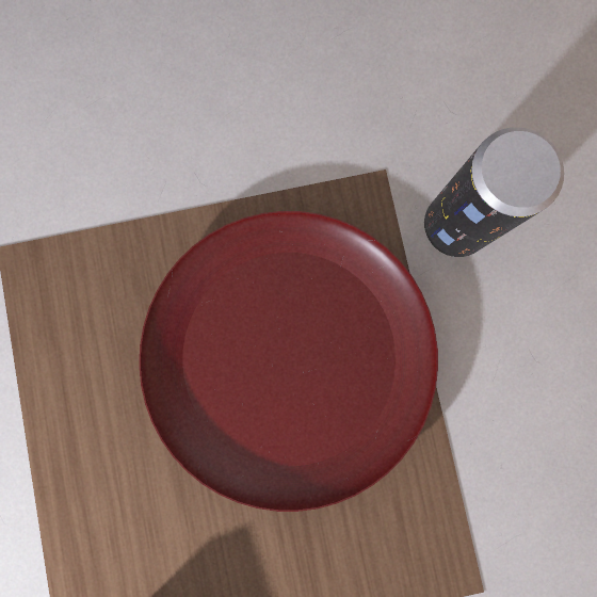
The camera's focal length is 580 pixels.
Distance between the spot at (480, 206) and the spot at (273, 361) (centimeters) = 19.3
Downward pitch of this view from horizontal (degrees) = 83
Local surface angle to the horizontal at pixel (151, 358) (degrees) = 37
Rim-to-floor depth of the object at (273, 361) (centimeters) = 1.9
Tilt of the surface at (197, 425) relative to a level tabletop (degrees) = 23
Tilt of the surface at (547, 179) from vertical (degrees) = 90
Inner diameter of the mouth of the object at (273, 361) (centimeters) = 21.8
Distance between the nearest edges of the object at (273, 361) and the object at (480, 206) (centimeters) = 3.3
